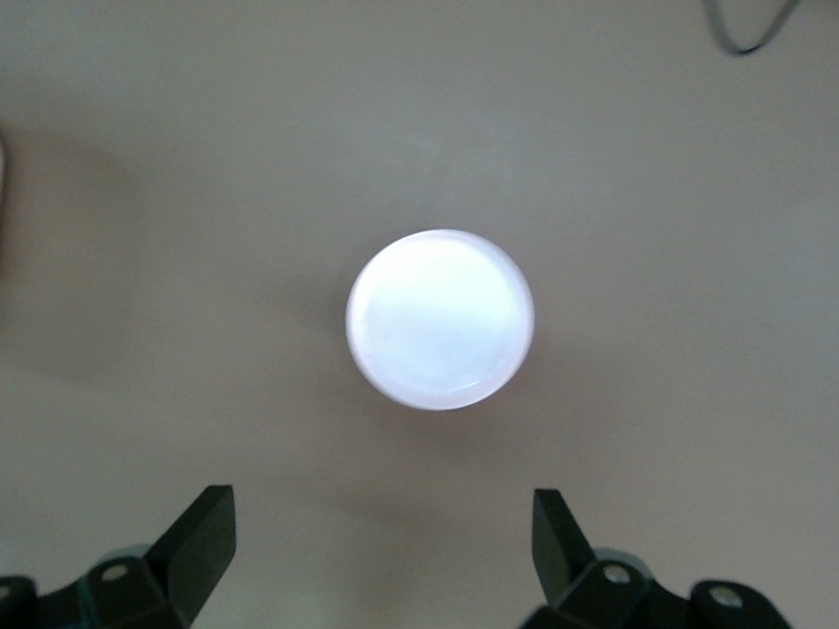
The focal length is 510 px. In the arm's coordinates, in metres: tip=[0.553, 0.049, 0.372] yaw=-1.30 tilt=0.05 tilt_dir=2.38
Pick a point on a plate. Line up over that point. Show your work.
Plate: at (439, 321)
Spot straight below the gripper: (423, 323)
Error right in the image ≈ 0.017 m
Error up in the image ≈ 0.002 m
Image right, in the arm's axes = (cos(yaw), sin(yaw)) = (cos(-1.30), sin(-1.30)) = (0.267, -0.964)
Image up, in the arm's axes = (-sin(yaw), cos(yaw)) = (0.964, 0.267)
Move = error right × image right + error up × image up = 0.017 × (0.267, -0.964) + 0.002 × (0.964, 0.267) = (0.006, -0.016) m
Target = tip + move = (0.553, 0.049) + (0.006, -0.016) = (0.559, 0.033) m
Distance to move = √(0.006² + (-0.016)²) = 0.017 m
Lined up before the move (within 0.02 m)? 0.017 < 0.02, so yes
